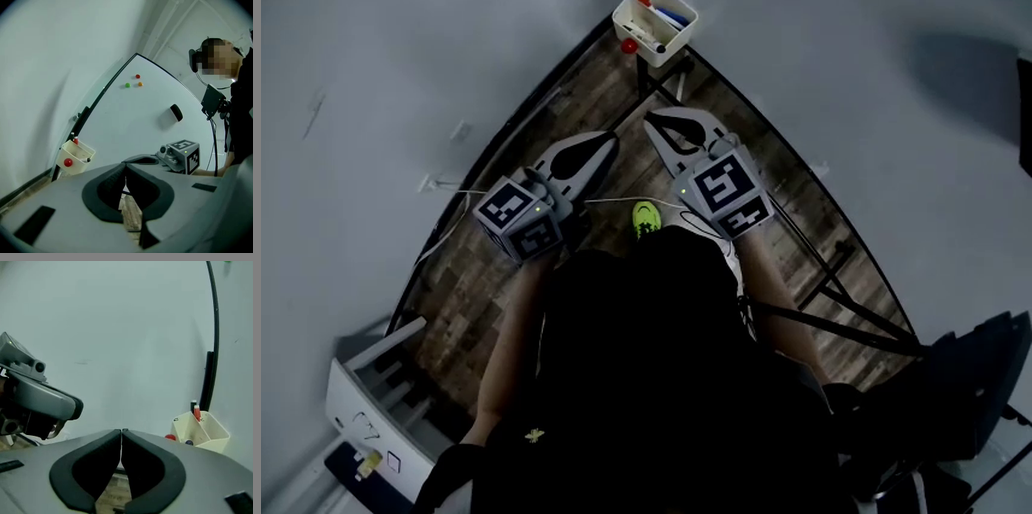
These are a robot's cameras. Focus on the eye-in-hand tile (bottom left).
[request] what depth is the whiteboard marker @ [197, 412] at
[reply] 0.254 m
[request] what depth is the spot at pixel [141, 298] at
[reply] 0.562 m
[request] what depth is the spot at pixel [46, 294] at
[reply] 0.610 m
[request] what depth is the spot at pixel [65, 330] at
[reply] 0.671 m
[request] what depth is the spot at pixel [30, 321] at
[reply] 0.683 m
[request] what depth is the spot at pixel [96, 353] at
[reply] 0.685 m
